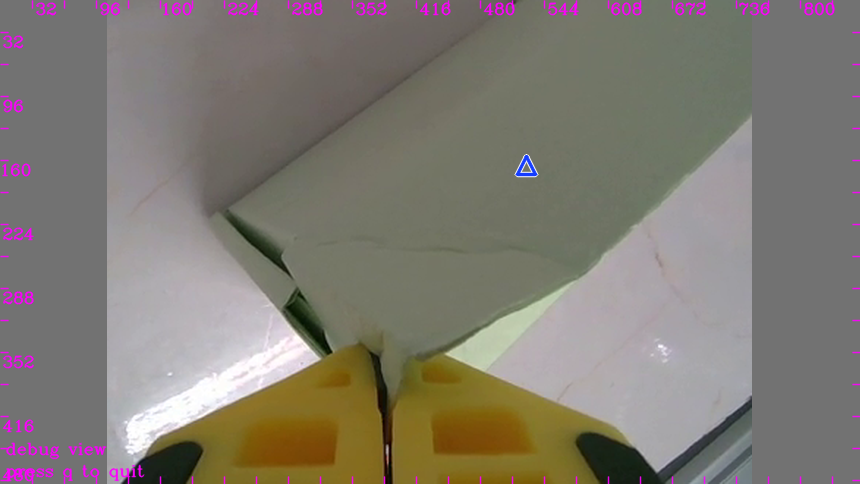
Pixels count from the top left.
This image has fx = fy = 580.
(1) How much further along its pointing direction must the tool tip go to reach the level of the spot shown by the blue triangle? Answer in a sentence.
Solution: Depth-wise, along the approach, the spot shown by the blue triangle lies in front of the fingers by 1.1 inches.
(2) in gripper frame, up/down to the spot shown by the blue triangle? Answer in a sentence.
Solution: On the wrist cam picture, the spot shown by the blue triangle is away from where the fingers aim, vertically, by 1.0 inches up.
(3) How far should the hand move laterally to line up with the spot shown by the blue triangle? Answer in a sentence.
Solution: The left/right gap between the gripper fingers and the spot shown by the blue triangle measures 1.0 inches to the right.
